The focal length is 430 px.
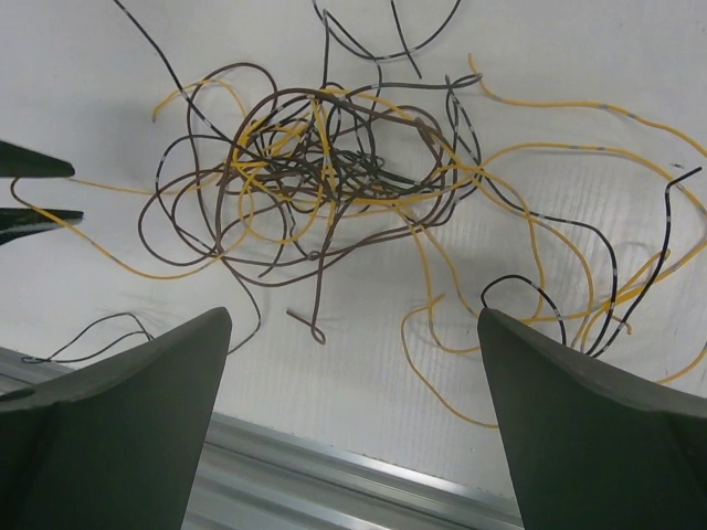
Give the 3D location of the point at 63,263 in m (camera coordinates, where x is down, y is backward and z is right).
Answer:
(-0.005, -0.311, -0.212)

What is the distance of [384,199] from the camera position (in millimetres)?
226

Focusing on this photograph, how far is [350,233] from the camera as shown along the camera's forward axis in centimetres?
24.1

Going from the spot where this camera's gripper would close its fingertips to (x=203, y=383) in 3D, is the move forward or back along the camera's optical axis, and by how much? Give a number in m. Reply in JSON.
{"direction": "back", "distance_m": 0.023}

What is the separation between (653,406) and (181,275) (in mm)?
266

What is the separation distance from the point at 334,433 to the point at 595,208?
188mm

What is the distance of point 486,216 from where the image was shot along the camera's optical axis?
0.713 ft

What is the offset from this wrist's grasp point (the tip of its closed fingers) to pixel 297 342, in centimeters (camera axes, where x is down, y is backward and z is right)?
(2.6, -11.0, -3.3)

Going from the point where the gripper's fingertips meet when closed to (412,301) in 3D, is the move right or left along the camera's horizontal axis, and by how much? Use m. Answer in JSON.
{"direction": "right", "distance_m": 0.033}

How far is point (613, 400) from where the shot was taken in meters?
0.073

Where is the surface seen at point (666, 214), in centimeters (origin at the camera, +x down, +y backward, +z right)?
(-2.4, -18.0, 13.2)

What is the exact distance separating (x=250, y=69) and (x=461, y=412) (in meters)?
0.227

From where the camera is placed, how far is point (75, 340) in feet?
1.037

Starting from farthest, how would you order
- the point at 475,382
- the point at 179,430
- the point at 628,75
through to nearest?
the point at 475,382
the point at 628,75
the point at 179,430

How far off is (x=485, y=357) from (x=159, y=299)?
22.6 cm

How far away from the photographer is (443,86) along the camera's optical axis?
21.7cm

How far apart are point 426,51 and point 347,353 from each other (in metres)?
0.168

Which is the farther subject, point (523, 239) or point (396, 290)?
point (396, 290)

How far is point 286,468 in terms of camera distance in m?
0.273

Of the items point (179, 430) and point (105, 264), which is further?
point (105, 264)

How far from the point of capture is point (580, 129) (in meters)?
0.200

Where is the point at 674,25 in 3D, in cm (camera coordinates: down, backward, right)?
(-10.6, -18.5, 13.8)

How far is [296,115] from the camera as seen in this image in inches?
9.51

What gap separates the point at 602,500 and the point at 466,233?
157 mm

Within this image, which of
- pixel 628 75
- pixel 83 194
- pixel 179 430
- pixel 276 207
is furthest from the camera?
pixel 83 194

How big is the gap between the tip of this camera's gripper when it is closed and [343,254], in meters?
0.098

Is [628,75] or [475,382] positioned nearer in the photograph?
[628,75]
